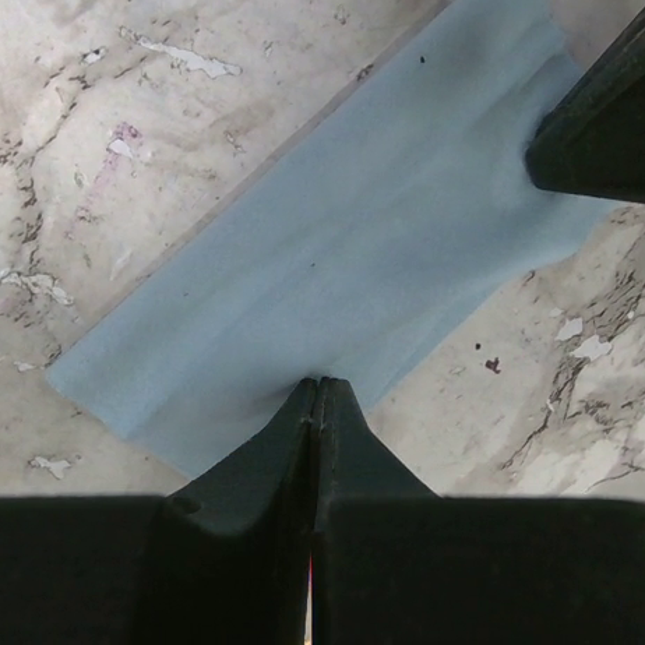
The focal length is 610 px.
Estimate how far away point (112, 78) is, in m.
0.119
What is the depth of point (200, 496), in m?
0.077
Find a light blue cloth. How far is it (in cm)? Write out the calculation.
Pixel: (351, 254)
Endpoints: (152, 452), (578, 67)
Size in the image = √((578 - 152)² + (452 - 67)²) = 574 px
Real size ≈ 13.8 cm
Depth = focal length × real size / size in the image = 610 × 13.8 / 574 = 14.7 cm
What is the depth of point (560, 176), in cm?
13.8
